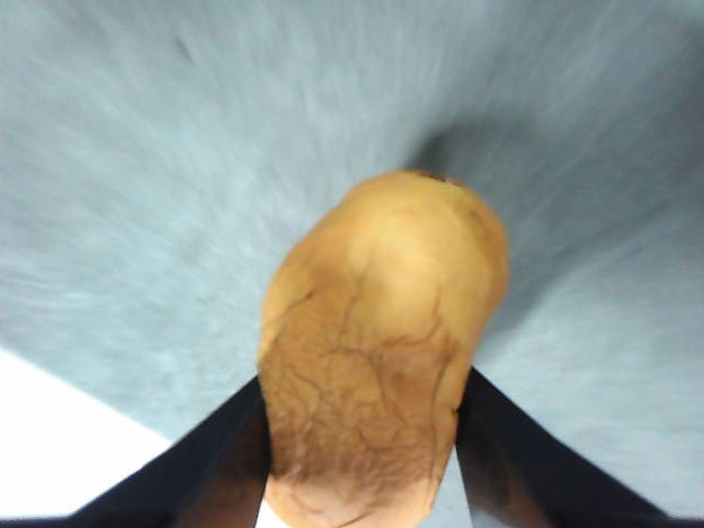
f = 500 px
Question: Okay, the spot at (467, 18) versus the potato located at (379, 352): which one's closer to the camera?
[A] the potato located at (379, 352)
[B] the spot at (467, 18)
Answer: A

Question: Is the spot at (266, 457) farther from the camera than the spot at (281, 160), or is it the other way around?
[A] the spot at (281, 160)
[B] the spot at (266, 457)
Answer: A

Question: What distance separates the spot at (683, 428) from the camera?
[A] 317mm
[B] 171mm
Answer: B

Question: The spot at (497, 457) or the spot at (498, 266): which one is nearer the camera?
[A] the spot at (497, 457)
[B] the spot at (498, 266)
Answer: A

Question: I'd like to know the distance between the spot at (467, 18) and the potato located at (379, 352).
[A] 963mm
[B] 459mm
[C] 104mm
[D] 219mm
Answer: C

Question: How far off is the spot at (581, 294) from whoever took this picture?
[A] 241mm
[B] 353mm
[C] 518mm
[D] 164mm
Answer: D

